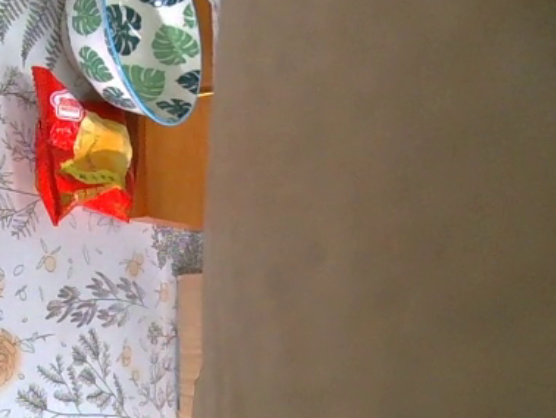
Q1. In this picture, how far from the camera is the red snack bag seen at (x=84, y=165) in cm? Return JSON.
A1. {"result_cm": 32.7}

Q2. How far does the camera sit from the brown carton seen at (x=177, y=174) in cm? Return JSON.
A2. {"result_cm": 44.3}

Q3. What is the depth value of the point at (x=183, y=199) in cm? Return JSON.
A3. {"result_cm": 45.1}

